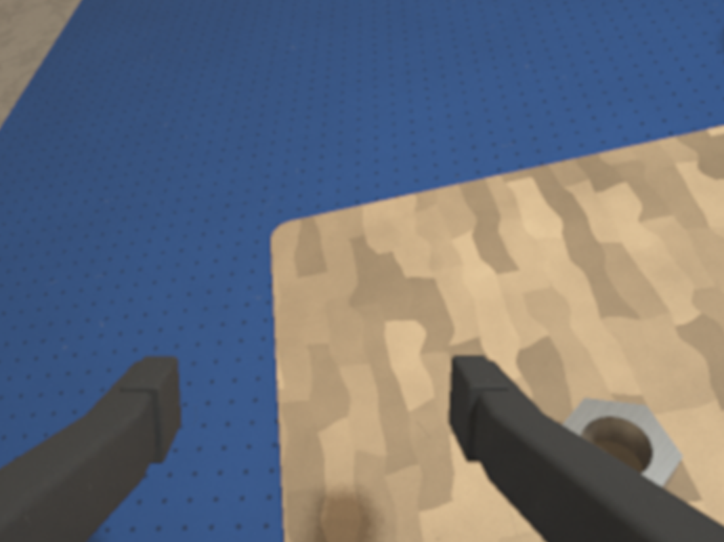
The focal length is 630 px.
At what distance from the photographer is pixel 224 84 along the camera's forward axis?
1.398ft

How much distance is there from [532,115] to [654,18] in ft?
0.37

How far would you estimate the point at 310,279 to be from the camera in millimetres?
292

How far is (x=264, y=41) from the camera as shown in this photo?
1.501ft

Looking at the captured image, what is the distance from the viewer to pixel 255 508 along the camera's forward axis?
0.733 ft

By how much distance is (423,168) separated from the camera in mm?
333

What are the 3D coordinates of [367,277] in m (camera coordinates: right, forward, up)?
(0.002, 0.287, -0.003)

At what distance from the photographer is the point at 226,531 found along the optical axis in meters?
0.22

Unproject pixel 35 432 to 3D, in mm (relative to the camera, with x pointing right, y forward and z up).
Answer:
(-141, 260, -70)

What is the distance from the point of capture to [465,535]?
20.6cm

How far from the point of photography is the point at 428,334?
26.0 cm

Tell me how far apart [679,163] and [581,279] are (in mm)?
85

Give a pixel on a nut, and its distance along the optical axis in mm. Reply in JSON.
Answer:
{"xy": [629, 434], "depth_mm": 211}
